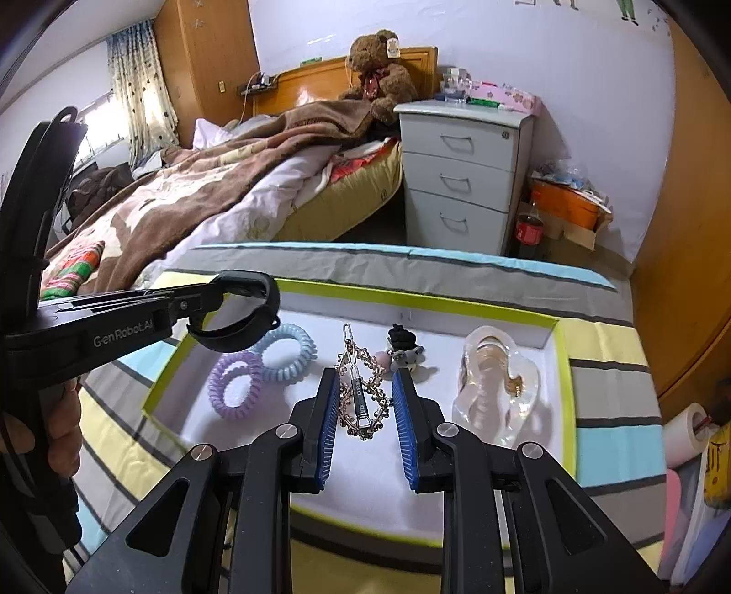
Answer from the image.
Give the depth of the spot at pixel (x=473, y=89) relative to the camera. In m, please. 0.762 metres
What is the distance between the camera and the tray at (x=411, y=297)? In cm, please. 19.9 centimetres
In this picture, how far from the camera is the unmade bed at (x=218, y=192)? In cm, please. 69.3 centimetres
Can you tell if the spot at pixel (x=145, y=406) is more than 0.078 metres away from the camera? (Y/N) Y
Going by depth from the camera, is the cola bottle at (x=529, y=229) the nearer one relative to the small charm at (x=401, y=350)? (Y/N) N
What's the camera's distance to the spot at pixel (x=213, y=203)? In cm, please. 64.2 centimetres
